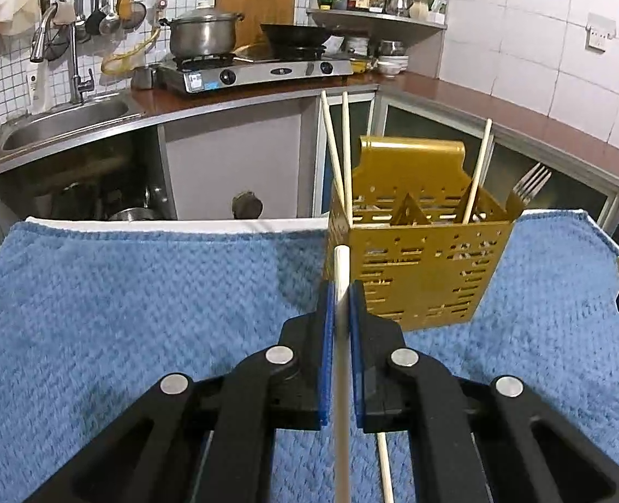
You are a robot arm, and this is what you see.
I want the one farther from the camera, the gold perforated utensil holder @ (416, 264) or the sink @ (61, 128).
the sink

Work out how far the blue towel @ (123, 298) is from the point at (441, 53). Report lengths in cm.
around 186.0 cm

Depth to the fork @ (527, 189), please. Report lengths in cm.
around 24.1 cm

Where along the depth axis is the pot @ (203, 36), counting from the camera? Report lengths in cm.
around 91.8 cm

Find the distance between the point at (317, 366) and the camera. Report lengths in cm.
around 8.2 cm

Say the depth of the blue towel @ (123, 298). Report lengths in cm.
around 32.7 cm

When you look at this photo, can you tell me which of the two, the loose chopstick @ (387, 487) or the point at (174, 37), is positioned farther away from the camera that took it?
the point at (174, 37)

